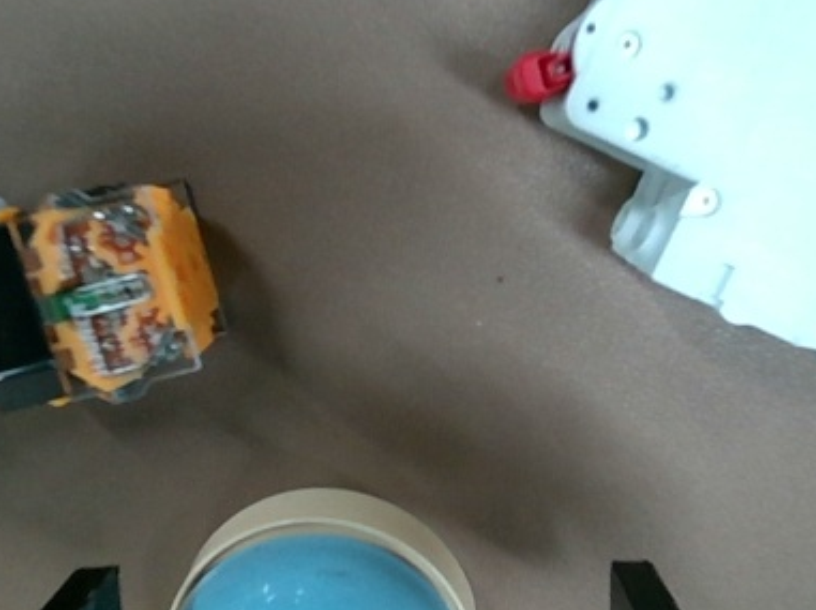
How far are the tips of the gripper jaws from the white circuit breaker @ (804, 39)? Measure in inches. about 4.9 inches
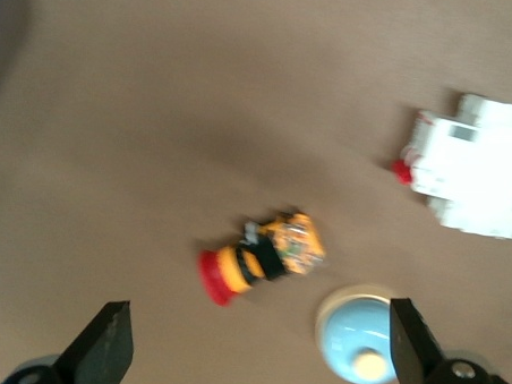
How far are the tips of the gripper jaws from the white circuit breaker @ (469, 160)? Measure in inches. about 5.9 inches
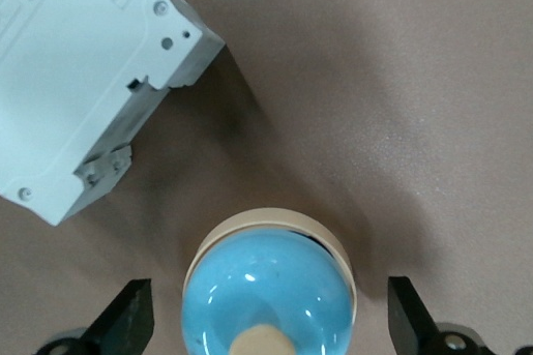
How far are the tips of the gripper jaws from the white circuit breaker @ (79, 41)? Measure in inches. about 4.5 inches
